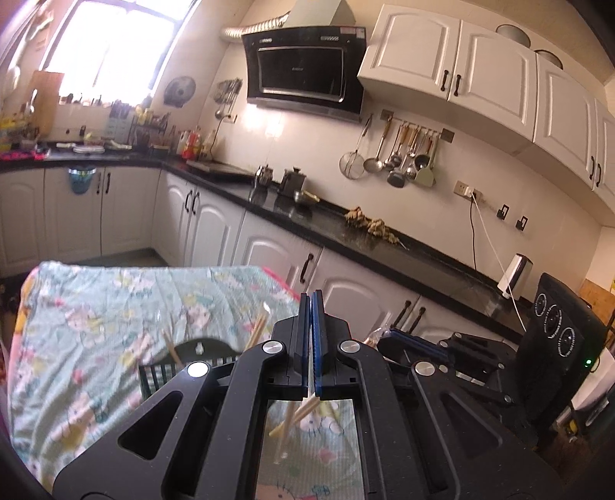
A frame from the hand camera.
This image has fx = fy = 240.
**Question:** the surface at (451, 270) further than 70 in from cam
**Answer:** no

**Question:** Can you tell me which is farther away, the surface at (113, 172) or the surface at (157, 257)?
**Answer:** the surface at (157, 257)

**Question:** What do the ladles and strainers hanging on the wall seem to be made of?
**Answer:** They seem to be made mostly of metal.

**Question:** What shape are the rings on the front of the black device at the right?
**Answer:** Round

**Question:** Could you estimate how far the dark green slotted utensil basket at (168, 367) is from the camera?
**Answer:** 9.4 in

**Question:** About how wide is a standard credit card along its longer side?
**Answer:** A standard credit card is about 8.6 centimetres along its longer side.

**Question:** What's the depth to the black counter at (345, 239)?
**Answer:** 34.8 in

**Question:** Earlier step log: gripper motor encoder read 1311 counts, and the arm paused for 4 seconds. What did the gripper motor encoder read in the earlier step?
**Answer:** The gripper motor encoder read 1311 counts.

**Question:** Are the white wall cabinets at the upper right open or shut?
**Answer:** They are shut.

